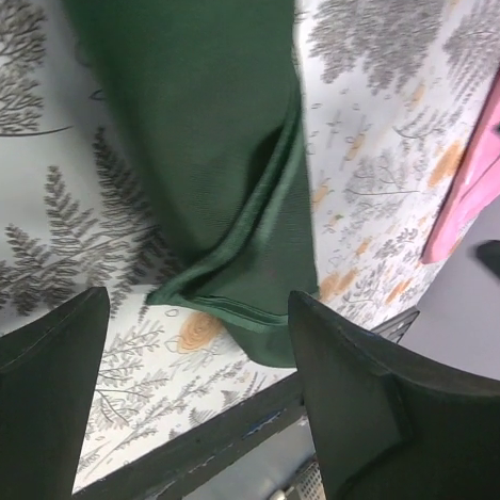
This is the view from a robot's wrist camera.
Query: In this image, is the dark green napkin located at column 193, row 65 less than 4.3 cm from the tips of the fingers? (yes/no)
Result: no
